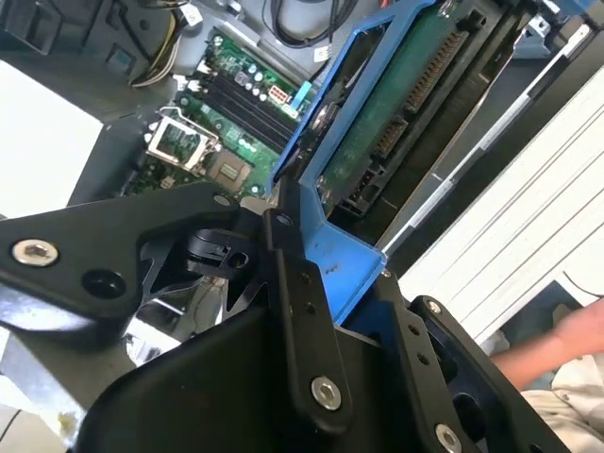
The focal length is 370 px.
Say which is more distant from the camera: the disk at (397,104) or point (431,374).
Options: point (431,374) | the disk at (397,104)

the disk at (397,104)

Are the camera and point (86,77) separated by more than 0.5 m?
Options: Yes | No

No

